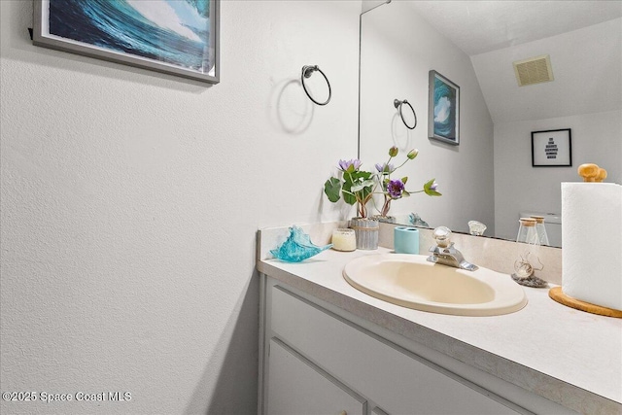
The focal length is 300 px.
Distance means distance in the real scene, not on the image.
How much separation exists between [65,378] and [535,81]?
5.14ft

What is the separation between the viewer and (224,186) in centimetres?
100

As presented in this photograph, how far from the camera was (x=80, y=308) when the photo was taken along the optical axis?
0.78 metres

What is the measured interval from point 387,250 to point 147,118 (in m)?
1.01

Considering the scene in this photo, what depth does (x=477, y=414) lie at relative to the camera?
1.74 ft

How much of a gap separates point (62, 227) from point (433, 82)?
1317mm

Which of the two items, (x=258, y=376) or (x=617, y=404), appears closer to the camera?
(x=617, y=404)

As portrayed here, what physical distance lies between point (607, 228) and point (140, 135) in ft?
3.81

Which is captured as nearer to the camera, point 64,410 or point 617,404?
point 617,404

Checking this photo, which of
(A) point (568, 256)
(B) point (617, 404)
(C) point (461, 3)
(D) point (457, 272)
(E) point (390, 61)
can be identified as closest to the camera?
(B) point (617, 404)

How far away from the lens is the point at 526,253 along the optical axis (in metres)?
0.92

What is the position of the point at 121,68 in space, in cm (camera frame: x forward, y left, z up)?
(82, 51, 38)

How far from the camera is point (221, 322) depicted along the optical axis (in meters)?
1.02

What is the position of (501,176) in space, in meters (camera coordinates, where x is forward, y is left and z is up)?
(1.01, -0.64, 0.10)

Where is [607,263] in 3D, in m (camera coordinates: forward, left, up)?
(0.65, -0.63, -0.12)

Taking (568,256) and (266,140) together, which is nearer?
(568,256)

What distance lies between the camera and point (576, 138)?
2.86ft

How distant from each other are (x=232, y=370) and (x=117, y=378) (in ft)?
1.18

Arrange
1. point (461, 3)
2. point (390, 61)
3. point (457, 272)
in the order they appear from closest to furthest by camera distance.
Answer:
point (457, 272) < point (461, 3) < point (390, 61)

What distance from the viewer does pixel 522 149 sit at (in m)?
0.97

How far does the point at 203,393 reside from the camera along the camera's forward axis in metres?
0.99

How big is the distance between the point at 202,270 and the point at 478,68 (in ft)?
3.84

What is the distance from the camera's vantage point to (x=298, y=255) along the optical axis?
1053 millimetres
